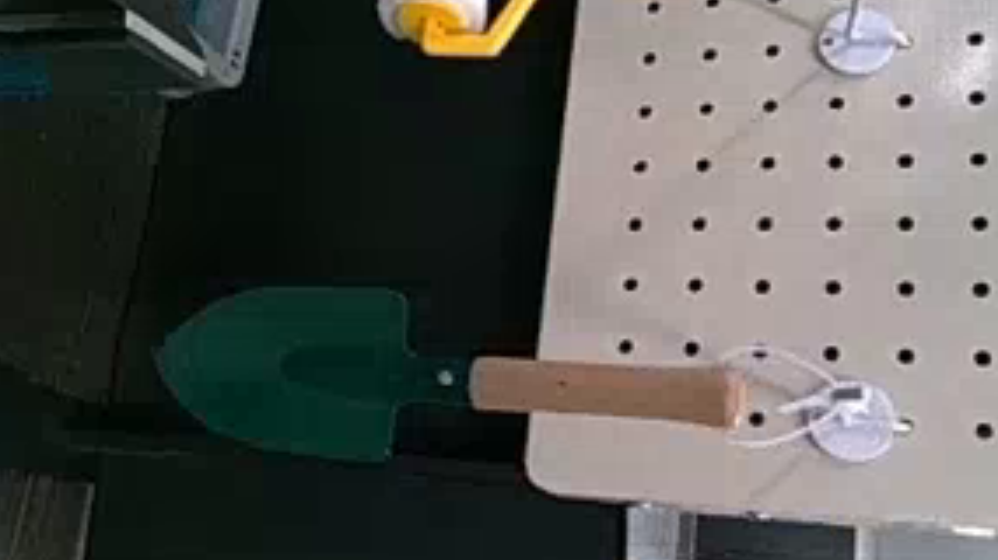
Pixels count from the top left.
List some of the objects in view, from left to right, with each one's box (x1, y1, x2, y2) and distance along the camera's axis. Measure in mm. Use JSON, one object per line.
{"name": "white round hook", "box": [809, 382, 910, 466], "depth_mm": 301}
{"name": "white round hook", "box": [816, 7, 910, 77], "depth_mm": 338}

